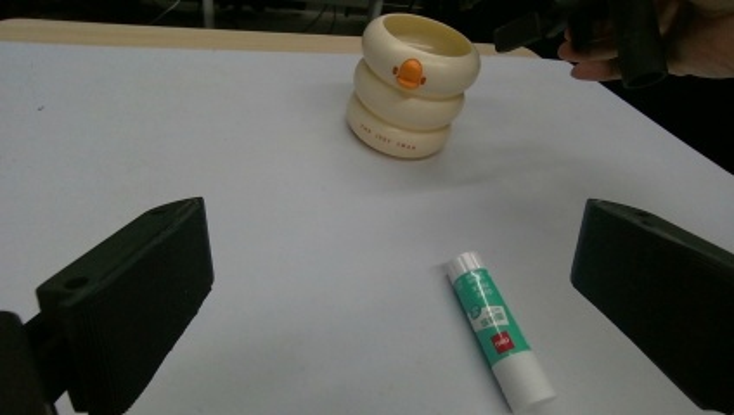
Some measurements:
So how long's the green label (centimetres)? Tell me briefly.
The real-world length of the green label comes to approximately 5.5 centimeters.

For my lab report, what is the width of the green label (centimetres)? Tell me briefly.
To grasp the green label, the gripper must open about 2.3 centimeters.

